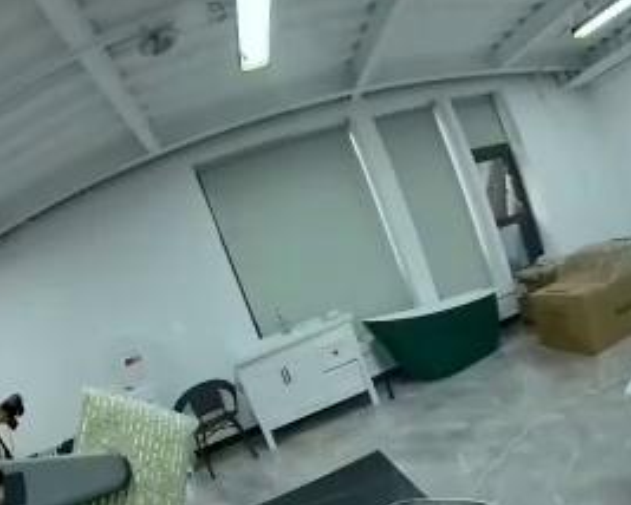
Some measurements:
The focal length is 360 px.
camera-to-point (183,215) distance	333 cm.
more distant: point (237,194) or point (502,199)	Point (502,199).
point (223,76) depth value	289 cm.
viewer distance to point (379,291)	350 cm.
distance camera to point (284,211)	352 cm.
